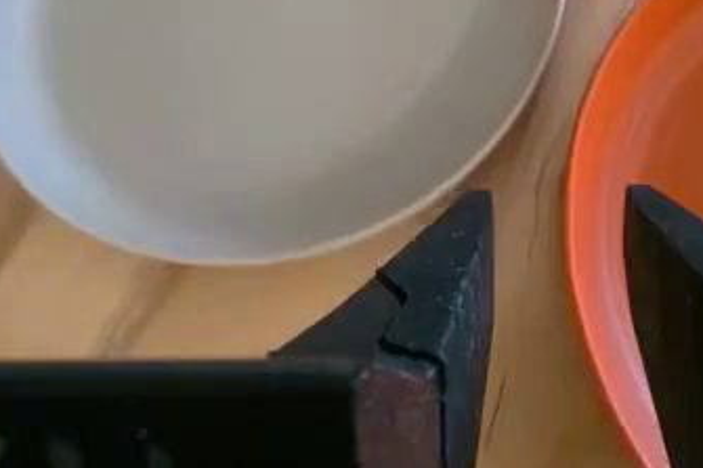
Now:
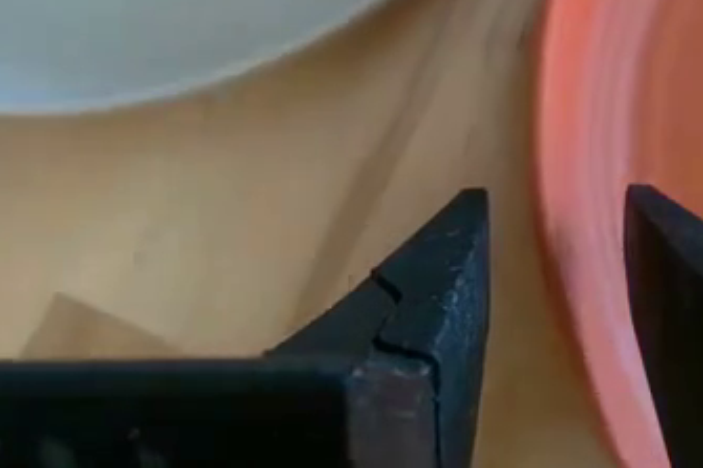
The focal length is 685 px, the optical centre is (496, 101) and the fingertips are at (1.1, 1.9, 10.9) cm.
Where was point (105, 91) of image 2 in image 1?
[276, 249]
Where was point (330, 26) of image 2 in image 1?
[438, 192]
